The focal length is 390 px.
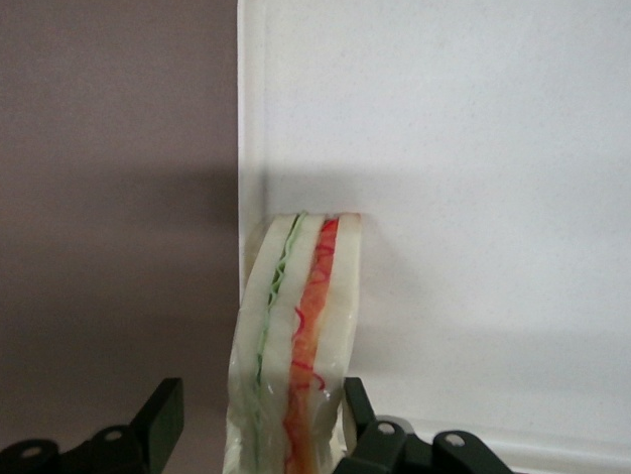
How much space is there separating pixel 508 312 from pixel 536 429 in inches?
3.06

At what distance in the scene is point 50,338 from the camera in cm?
25.9

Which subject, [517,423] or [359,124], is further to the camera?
[517,423]

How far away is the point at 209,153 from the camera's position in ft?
0.705

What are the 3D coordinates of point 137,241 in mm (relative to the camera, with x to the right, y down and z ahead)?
(-106, 3, 233)

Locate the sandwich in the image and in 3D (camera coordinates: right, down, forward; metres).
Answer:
(294, 348), at (-0.008, 0.042, 0.148)

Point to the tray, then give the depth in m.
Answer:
(475, 146), 0.195 m

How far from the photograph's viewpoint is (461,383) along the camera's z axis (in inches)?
8.92

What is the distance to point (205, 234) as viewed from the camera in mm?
227

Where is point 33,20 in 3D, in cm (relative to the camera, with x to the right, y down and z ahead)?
(-14.9, -11.5, 20.9)

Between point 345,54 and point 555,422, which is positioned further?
point 555,422

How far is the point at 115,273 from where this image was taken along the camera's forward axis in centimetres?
24.1

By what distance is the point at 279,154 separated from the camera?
0.208 m

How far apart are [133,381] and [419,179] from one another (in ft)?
0.734

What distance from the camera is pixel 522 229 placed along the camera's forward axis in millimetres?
202

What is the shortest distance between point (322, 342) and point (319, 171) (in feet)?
0.309

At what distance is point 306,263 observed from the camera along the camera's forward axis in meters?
0.182

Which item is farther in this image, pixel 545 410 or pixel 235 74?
pixel 545 410

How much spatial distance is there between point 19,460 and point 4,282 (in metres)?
0.209
